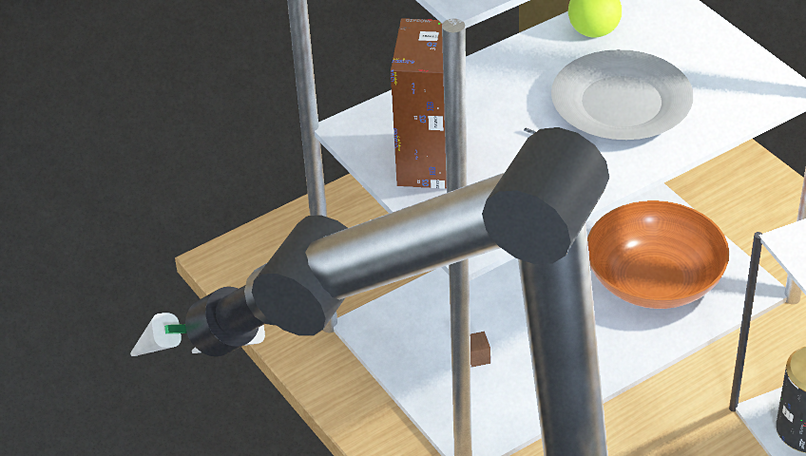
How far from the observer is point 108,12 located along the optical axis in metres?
4.027

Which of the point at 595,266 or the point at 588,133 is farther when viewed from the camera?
the point at 595,266

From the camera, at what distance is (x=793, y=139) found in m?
3.613

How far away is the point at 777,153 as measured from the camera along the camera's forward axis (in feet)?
11.753

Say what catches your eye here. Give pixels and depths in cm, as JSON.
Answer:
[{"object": "block", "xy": [479, 350], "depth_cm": 204.1}, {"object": "box", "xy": [419, 104], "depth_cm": 174.1}]

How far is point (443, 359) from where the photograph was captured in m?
2.070

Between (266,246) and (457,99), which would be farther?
(266,246)

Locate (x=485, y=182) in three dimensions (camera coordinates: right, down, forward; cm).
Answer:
(6.7, -3.7, 139.3)

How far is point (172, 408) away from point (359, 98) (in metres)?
0.936

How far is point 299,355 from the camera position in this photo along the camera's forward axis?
2095 millimetres

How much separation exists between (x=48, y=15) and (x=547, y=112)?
7.795ft

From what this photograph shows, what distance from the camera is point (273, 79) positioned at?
3824 millimetres

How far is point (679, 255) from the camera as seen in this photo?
2175 mm

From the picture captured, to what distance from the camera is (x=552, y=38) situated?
1998 mm

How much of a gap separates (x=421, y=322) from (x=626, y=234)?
11.52 inches

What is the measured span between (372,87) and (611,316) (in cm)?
176.1

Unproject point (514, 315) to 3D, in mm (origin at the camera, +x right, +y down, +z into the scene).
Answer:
(138, 109, 2118)

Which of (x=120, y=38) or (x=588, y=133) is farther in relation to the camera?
(x=120, y=38)
